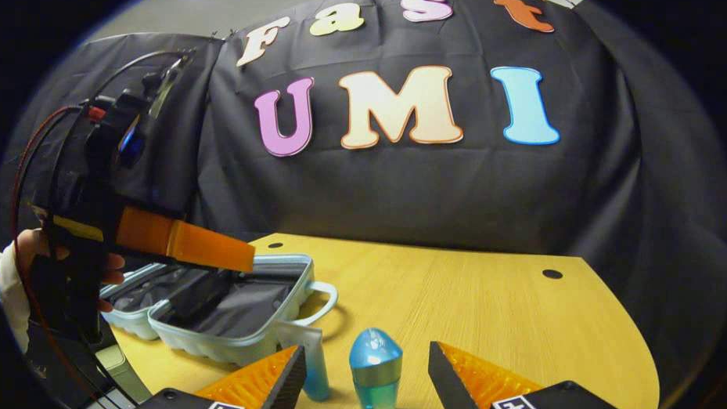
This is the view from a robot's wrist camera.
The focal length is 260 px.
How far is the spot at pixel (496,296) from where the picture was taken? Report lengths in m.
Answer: 0.410
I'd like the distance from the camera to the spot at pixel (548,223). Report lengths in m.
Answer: 0.582
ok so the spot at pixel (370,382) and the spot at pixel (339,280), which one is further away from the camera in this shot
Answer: spot at pixel (339,280)
